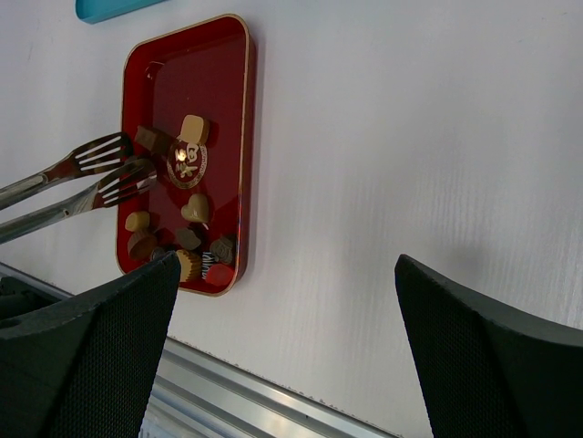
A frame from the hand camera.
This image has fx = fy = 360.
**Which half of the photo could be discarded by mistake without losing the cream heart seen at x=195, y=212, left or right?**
right

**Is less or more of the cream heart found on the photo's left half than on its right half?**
more

